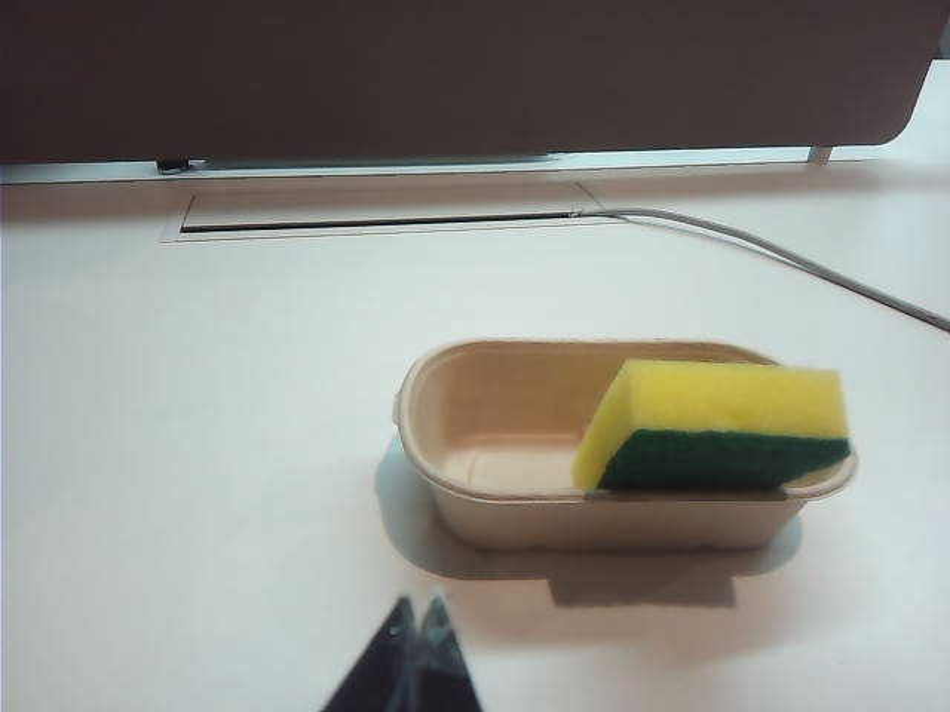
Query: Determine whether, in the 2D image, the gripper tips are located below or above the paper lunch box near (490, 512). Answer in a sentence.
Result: In the 2D image, the gripper tips are below the paper lunch box near (490, 512).
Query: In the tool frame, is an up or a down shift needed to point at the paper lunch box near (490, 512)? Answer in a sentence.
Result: You'd move down.
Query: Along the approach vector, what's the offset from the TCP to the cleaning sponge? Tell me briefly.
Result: Roughly 10.7 cm ahead of the tips.
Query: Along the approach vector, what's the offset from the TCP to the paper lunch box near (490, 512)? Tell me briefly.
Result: Roughly 12.3 cm ahead of the tips.
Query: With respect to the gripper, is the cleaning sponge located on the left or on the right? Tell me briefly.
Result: Right, judging by the image.
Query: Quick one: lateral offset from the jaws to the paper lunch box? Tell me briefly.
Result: Roughly 0.9 cm right.
